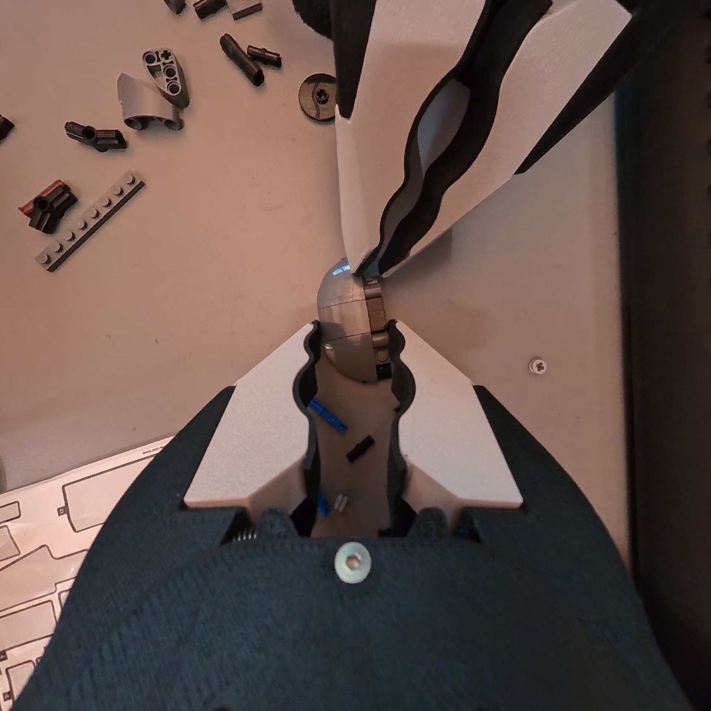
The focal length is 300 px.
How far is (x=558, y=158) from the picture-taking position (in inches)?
6.33

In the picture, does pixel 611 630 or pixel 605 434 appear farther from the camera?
pixel 605 434

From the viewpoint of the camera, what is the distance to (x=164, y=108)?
0.144 m

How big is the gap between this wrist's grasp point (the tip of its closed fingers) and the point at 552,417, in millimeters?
116

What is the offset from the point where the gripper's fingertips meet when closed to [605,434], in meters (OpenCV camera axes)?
(0.135, 0.058, 0.009)

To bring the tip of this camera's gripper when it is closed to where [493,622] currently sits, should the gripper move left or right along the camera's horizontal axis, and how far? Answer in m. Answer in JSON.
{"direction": "right", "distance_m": 0.020}

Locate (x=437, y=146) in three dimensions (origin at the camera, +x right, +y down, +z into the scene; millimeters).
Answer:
(41, -103, 147)

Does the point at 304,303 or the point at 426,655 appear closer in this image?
the point at 426,655

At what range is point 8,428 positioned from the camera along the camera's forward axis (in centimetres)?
14.8

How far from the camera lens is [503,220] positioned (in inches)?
6.28

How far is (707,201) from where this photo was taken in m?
0.141

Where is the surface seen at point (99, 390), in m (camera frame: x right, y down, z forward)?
(-0.128, 0.017, 0.150)

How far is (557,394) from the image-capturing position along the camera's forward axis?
0.525 ft

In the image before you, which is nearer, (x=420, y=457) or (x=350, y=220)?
(x=420, y=457)

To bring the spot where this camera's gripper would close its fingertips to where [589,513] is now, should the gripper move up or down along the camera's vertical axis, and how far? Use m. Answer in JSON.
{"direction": "down", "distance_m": 0.047}

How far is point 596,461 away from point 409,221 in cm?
15.9

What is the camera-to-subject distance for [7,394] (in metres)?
0.148

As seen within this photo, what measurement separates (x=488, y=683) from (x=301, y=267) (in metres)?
0.153

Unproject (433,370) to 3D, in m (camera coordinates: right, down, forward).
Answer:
(0.026, 0.005, 0.100)

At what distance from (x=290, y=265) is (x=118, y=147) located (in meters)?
0.102

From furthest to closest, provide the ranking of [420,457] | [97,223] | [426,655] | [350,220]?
[97,223] > [350,220] > [420,457] > [426,655]

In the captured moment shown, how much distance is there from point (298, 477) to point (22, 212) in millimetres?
192

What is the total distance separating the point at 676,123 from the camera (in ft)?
0.469

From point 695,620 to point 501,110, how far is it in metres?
0.238

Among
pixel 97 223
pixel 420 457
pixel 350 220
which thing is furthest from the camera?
pixel 97 223

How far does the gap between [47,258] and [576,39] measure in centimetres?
22.0

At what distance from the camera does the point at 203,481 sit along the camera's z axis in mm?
66
